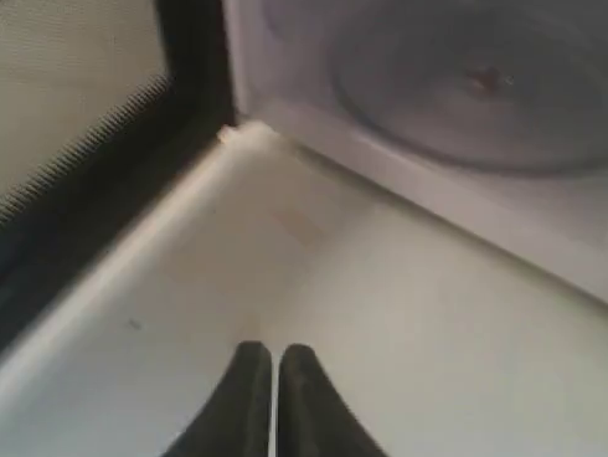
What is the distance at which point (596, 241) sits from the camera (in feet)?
1.086

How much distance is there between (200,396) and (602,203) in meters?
0.242

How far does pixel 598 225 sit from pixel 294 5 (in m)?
0.227

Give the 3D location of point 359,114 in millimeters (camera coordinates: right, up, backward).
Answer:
(38, 78, -421)

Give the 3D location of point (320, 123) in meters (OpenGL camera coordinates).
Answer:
(0.012, 0.076, -0.445)

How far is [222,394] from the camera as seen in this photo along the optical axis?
3.59 inches

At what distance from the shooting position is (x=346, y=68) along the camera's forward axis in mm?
415

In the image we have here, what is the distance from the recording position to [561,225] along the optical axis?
0.346 metres

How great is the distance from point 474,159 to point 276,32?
15.9 centimetres

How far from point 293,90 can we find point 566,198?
0.199 meters

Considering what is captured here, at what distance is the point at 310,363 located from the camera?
0.105 m

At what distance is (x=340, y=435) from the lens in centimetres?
8.5

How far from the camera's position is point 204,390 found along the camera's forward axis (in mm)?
345

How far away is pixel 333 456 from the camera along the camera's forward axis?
0.258ft

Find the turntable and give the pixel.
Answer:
(487, 80)
